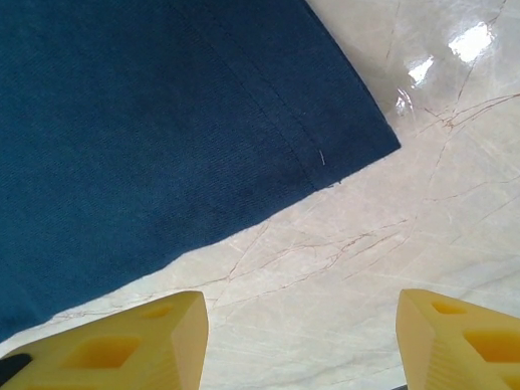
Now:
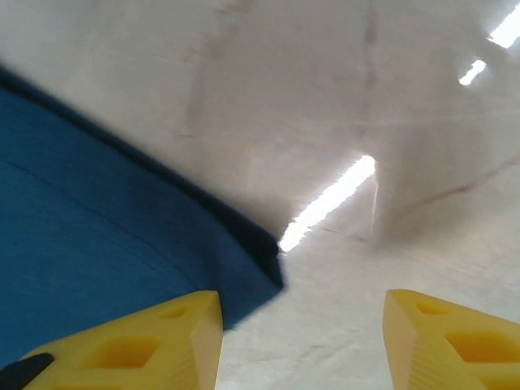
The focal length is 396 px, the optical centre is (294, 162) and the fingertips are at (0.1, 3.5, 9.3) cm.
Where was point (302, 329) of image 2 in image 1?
[361, 214]
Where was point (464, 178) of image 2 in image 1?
out of view
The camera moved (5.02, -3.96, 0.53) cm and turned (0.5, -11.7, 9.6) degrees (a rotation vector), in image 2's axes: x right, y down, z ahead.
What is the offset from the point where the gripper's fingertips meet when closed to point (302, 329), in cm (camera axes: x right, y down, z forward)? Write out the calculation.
Same point in image 1: (361, 214)
Lens distortion: small
Corrected for the turn = (361, 214) rotated by (-0.5, 11.7, -9.6) degrees = (457, 201)
Shift in x = 457 - 302 = 155 px
Pixels from centre = 457 - 294 = 163 px
Depth = (focal length * move right - pixels from centre * move ahead) / shift = (396 * 5.02 - 163 * 0.53) / 155 = (1987.92 - 86.39) / 155 = 1901.53 / 155 = 12.3 cm
Right of the camera = (x - centre x) * depth / focal length = (302 - 294) * 12.3 / 396 = 0.2 cm
Down from the camera = (y - centre y) * depth / focal length = (329 - 162) * 12.3 / 396 = 5.2 cm
Offset = (right, down, depth) - fingertips = (0.2, 5.2, 12.3) - (0.1, 3.5, 9.3) = (0.1, 1.7, 3.0) cm
Between the fingers? no
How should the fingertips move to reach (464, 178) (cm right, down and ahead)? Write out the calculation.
Same point in image 1: out of view, so can't triangulate
Depth by eye: about 8.9 cm
Right of the camera = (x - centre x) * depth / focal length = (464 - 294) * 8.9 / 396 = 3.8 cm
Down from the camera = (y - centre y) * depth / focal length = (178 - 162) * 8.9 / 396 = 0.4 cm
Offset = (right, down, depth) - fingertips = (3.8, 0.4, 8.9) - (0.1, 3.5, 9.3) = (3.7, -3.1, -0.4) cm
Between the fingers? no
